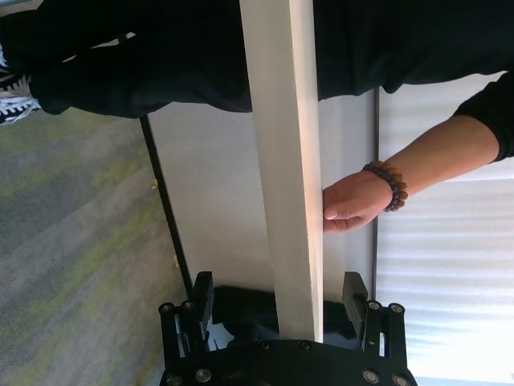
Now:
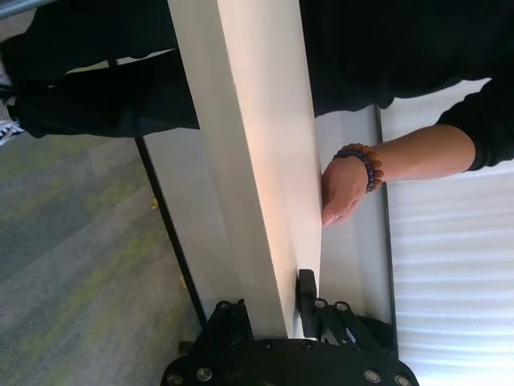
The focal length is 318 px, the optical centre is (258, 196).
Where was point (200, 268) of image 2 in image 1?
[194, 250]
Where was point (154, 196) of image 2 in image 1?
[154, 177]
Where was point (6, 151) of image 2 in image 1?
[23, 124]
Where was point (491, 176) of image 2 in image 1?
[475, 182]
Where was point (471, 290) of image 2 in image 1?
[446, 286]
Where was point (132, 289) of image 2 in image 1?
[129, 264]
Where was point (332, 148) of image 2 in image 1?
[329, 143]
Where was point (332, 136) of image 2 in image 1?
[330, 132]
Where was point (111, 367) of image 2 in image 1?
[107, 336]
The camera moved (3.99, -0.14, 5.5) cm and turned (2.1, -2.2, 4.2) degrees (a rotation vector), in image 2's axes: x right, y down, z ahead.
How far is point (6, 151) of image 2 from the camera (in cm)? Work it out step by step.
Same point in image 1: (23, 124)
Lens distortion: small
Corrected for the turn = (23, 124) rotated by (-2.1, 2.2, -4.2) degrees = (39, 154)
Shift in x = 39 - 6 = 33 px
Pixels from centre = 39 - 258 = -219 px
Depth = (focal length · move right - pixels from centre · move ahead) / shift = (318 · 3.99 - (-219) · 5.5) / 33 = (1268.82 - (-1204.5)) / 33 = 2473.32 / 33 = 74.9 cm
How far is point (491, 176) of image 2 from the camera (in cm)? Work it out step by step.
Same point in image 1: (475, 182)
Lens distortion: small
Corrected for the turn = (475, 182) rotated by (-2.1, 2.2, -4.2) degrees = (492, 177)
Shift in x = 492 - 491 = 1 px, too small to triangulate
Depth ≈ 115.3 cm
